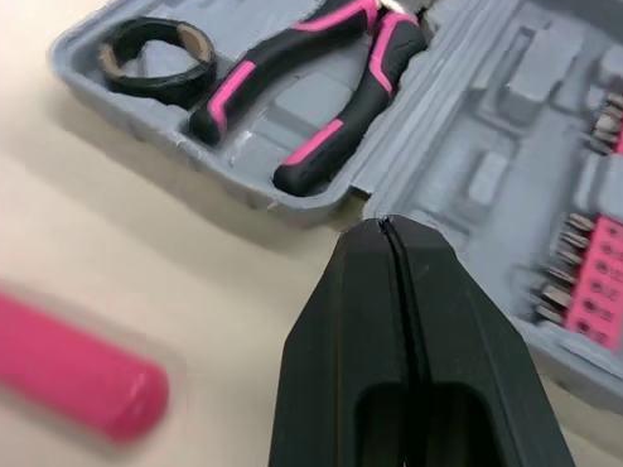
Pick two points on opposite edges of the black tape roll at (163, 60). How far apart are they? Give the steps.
True span ≈ 4.3 cm
Endpoints: (99, 48), (214, 71)
Span in pixels = √((214 - 99)² + (71 - 48)²) = 117 px
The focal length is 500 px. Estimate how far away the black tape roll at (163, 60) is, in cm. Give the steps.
Depth = focal length × true span / span in pixels = 500 × 4.3 / 117 = 18.4 cm
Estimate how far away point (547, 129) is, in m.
0.211
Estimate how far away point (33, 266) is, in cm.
16.1
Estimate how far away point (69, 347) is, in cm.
13.1
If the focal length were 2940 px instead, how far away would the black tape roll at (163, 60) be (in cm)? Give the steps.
Depth = focal length × true span / span in pixels = 2940 × 4.3 / 117 = 108.1 cm
